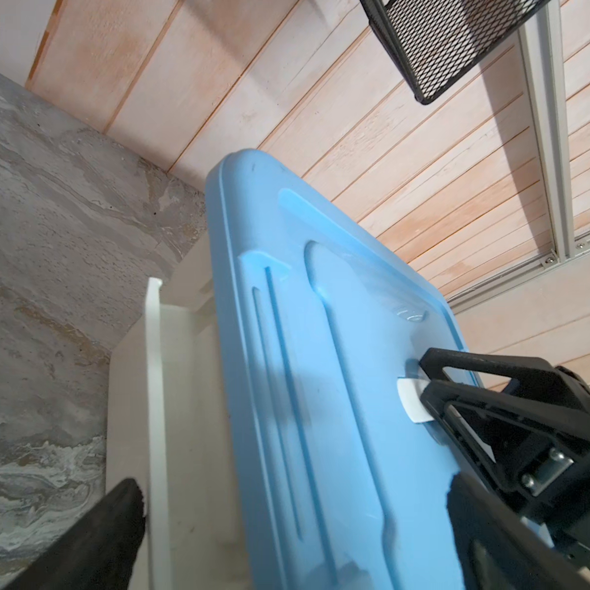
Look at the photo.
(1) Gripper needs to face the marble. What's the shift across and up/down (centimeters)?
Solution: 20.1 cm left / 2.8 cm up.
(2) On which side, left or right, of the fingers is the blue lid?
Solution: Right.
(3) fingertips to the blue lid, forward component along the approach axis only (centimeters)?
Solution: 7.5 cm.
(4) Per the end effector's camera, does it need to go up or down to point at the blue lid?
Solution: Up.
